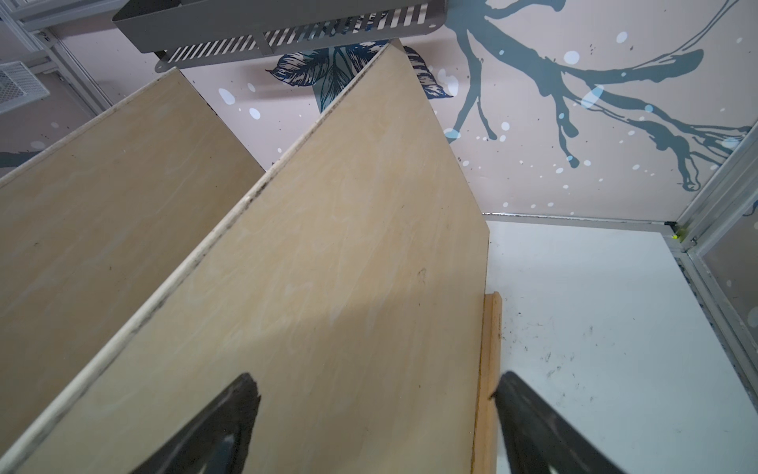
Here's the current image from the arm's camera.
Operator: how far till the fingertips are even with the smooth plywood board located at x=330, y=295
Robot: ~6 cm
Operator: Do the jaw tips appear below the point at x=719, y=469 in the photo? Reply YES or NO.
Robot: NO
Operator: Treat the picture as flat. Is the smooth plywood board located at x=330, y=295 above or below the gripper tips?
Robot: above
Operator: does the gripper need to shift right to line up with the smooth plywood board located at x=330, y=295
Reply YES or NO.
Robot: NO
